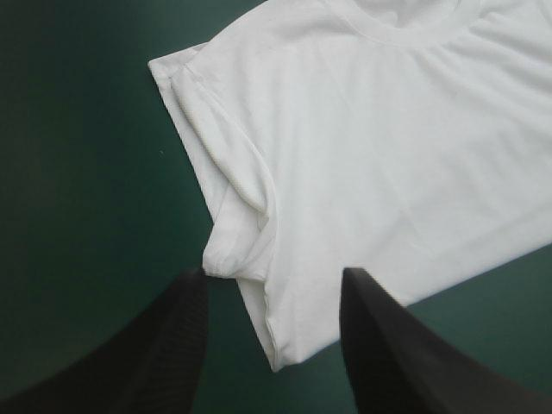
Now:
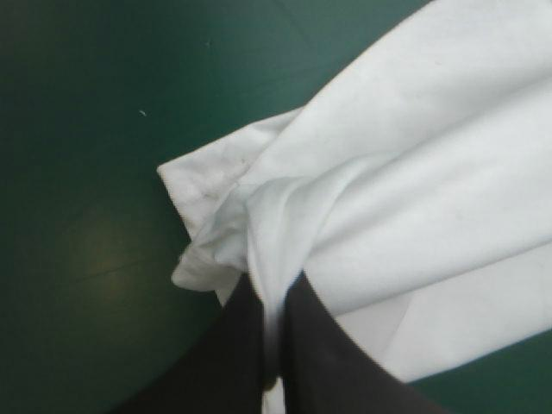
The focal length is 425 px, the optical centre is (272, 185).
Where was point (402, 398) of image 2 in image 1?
on the gripper
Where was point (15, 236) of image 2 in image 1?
[92, 219]
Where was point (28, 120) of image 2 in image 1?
[102, 162]
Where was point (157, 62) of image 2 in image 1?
[166, 130]
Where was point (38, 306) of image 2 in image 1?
[102, 255]
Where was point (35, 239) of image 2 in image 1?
[103, 219]
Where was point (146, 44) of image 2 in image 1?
[160, 123]
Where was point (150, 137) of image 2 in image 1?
[162, 164]
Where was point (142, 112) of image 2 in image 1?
[159, 153]
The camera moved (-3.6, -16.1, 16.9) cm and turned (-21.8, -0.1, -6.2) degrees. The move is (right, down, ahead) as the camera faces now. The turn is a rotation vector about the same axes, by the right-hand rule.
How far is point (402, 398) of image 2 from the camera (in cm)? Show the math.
Match in image 1: it moves with the camera, so can't triangulate
Depth ≈ 6.2 cm
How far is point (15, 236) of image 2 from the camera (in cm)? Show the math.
Match in image 1: (92, 219)
Lens distortion: small
Without the rotation = (92, 219) rotated by (21.8, 0.1, 6.2) degrees = (90, 32)
Parallax in y = 32 − 236 = -204 px
Pixels from centre = 32 − 185 = -153 px
Depth = (focal length × move down − pixels from centre × move ahead) / parallax = (425 × (-16.1) − (-153) × 16.9) / (-204) = (-6842.5 − (-2585.7)) / (-204) = -4256.8 / (-204) = 20.9 cm
